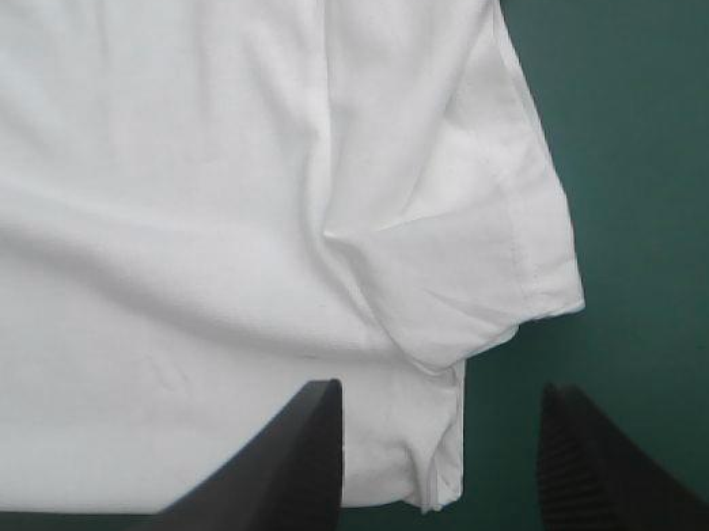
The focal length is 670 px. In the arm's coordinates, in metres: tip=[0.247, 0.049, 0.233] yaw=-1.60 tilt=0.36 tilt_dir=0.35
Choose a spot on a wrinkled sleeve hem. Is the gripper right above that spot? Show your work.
Wrinkled sleeve hem: at (469, 279)
Spot straight below the gripper: (481, 334)
Gap right in the image: about -0.005 m
Gap up in the image: about 0.020 m
Image right, in the arm's axes = (cos(yaw), sin(yaw)) = (cos(-1.60), sin(-1.60)) = (-0.029, -1.000)
Image up, in the arm's axes = (-sin(yaw), cos(yaw)) = (1.000, -0.029)
Move = gap right * image right + gap up * image up = -0.005 * (-0.029, -1.000) + 0.020 * (1.000, -0.029) = (0.020, 0.004) m
Goal = tip + move = (0.247, 0.049) + (0.020, 0.004) = (0.267, 0.053) m
Distance to move = sqrt(0.020^2 + 0.004^2) = 0.02040 m
Lined up (within 0.02 m)? 0.02040 >= 0.02, so no
